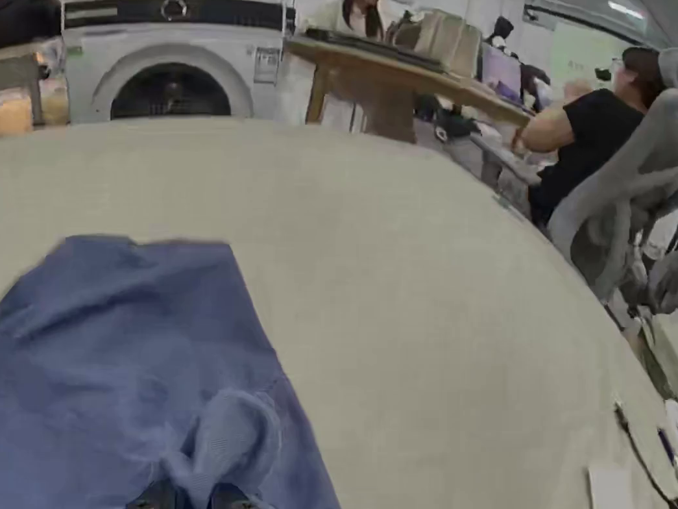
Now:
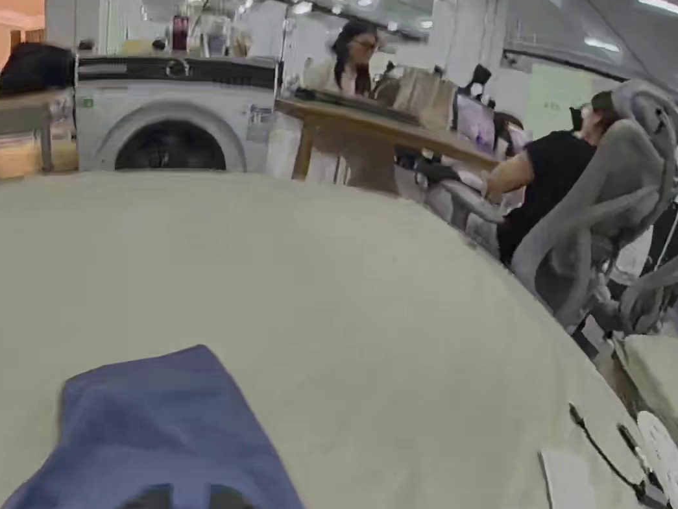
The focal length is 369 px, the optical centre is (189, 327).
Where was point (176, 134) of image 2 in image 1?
[176, 78]
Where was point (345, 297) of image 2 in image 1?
[366, 261]
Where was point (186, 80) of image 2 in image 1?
[184, 21]
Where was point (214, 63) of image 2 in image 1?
[213, 2]
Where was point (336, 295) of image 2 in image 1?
[355, 259]
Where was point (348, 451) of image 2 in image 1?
[365, 477]
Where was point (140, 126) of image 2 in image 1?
[136, 72]
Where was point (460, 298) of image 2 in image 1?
[497, 267]
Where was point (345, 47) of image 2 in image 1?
out of view
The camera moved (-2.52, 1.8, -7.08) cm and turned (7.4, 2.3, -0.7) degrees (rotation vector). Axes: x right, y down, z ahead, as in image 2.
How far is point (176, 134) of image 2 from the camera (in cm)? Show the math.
Match in image 1: (176, 78)
Lens distortion: too large to triangulate
Depth ≈ 100.7 cm
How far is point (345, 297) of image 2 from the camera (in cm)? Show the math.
Match in image 1: (366, 261)
Lens distortion: too large to triangulate
Depth ≈ 40.6 cm
